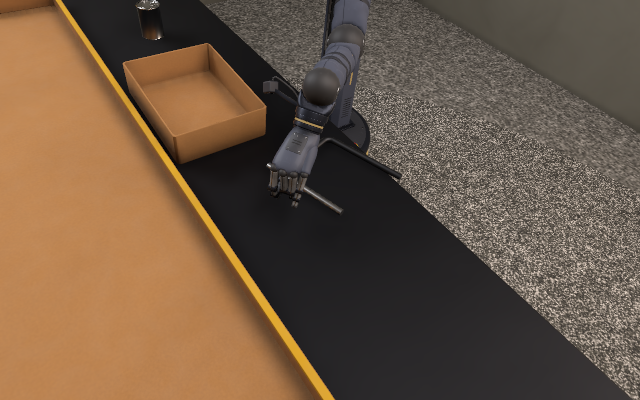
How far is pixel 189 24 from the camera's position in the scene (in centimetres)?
150.4

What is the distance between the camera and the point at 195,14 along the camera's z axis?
155.7 centimetres

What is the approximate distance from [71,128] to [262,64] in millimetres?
576

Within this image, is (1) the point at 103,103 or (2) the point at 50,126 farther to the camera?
(1) the point at 103,103

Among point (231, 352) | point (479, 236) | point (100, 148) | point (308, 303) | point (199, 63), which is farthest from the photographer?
point (479, 236)

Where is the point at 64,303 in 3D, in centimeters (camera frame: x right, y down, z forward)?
(-44.7, 18.1, 77.4)

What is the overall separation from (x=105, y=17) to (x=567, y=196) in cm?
213.8

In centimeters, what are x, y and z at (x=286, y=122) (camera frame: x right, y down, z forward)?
(-9.0, -20.9, 119.0)

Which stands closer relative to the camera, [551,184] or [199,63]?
[199,63]

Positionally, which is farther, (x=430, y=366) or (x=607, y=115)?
(x=607, y=115)

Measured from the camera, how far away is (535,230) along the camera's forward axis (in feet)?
6.548

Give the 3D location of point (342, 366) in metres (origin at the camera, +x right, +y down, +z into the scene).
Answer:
(0.038, 0.283, 0.751)

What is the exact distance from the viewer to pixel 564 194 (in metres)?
2.180

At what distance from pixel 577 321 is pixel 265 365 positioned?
4.772ft

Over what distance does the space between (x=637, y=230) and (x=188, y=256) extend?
2.107 metres

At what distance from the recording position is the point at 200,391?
69.6cm

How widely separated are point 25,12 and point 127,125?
28.33 inches

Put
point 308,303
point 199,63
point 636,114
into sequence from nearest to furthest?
point 308,303 → point 199,63 → point 636,114

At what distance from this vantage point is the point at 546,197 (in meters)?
2.152

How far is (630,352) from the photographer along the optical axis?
162.5cm

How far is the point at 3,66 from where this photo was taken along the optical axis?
4.035 ft

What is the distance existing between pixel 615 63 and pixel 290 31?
2.016 metres

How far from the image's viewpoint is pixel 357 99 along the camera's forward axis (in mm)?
2566
